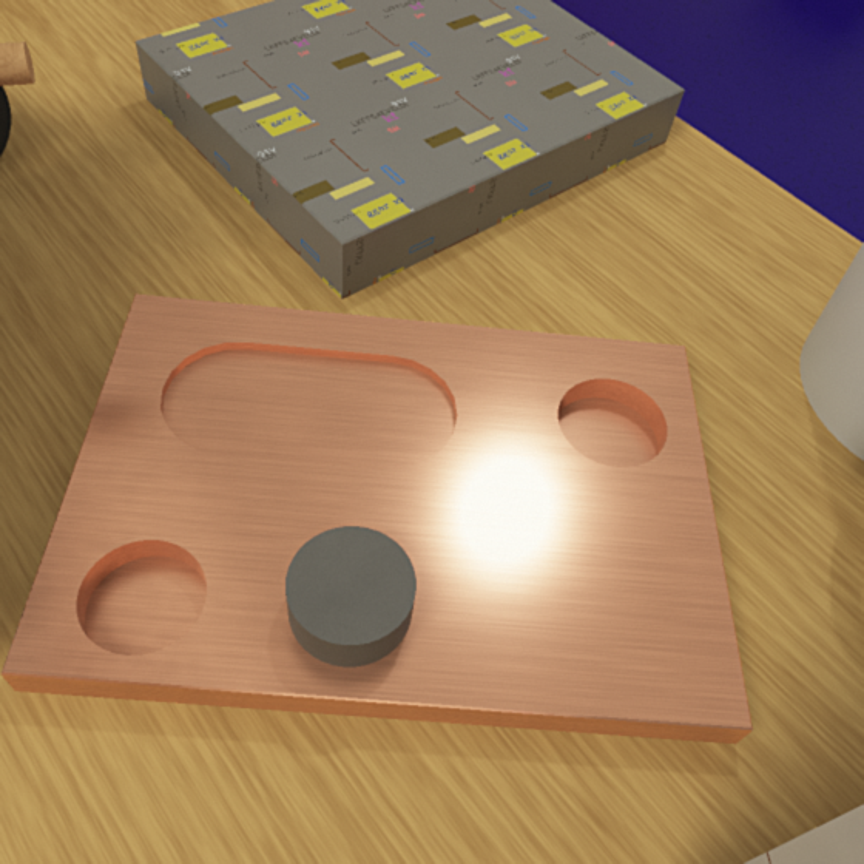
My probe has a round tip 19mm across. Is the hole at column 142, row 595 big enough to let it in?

yes

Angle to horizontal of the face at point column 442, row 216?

90 deg

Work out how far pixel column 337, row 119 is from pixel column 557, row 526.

198mm

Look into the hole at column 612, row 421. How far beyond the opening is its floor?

11mm

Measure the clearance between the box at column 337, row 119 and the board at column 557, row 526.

19mm

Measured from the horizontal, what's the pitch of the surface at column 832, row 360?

88 deg

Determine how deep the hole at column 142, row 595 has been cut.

10mm

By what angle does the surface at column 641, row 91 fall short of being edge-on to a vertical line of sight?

90 deg

